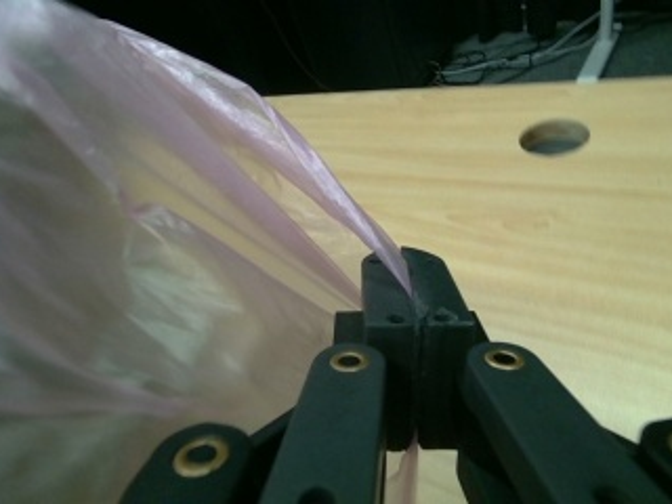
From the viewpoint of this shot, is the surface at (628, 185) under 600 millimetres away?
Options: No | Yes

Yes

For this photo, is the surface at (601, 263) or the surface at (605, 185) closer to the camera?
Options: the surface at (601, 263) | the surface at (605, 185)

the surface at (601, 263)

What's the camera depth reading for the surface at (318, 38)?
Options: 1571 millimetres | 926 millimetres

1571 millimetres

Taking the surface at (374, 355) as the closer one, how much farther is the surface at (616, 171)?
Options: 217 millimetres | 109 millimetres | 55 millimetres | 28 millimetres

217 millimetres

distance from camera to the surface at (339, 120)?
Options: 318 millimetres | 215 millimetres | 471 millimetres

471 millimetres

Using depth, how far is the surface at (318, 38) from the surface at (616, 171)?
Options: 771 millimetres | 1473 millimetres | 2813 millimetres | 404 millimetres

1473 millimetres

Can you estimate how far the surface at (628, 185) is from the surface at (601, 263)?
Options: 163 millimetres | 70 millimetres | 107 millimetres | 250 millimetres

70 millimetres

